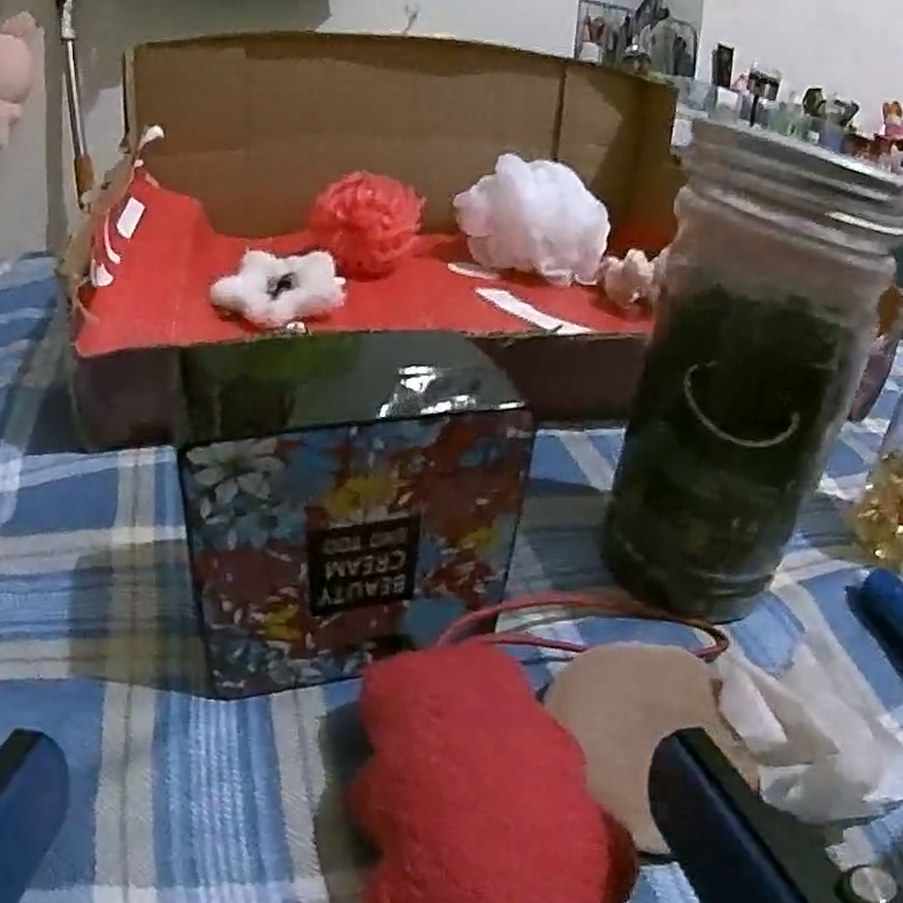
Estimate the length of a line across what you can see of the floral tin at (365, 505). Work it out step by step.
True span: about 6.7 cm
Opposite edges: (187, 524), (524, 489)
Span in pixels = sqrt((524 - 187)^2 + (524 - 489)^2) = 339 px
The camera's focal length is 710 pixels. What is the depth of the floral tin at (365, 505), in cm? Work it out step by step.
Distance from the camera = focal length * true span / span in pixels = 710 * 6.7 / 339 = 14.0 cm
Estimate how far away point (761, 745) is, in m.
0.13
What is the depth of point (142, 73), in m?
0.35
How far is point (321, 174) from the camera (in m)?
0.41
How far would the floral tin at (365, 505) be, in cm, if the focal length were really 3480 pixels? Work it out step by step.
Distance from the camera = focal length * true span / span in pixels = 3480 * 6.7 / 339 = 68.8 cm
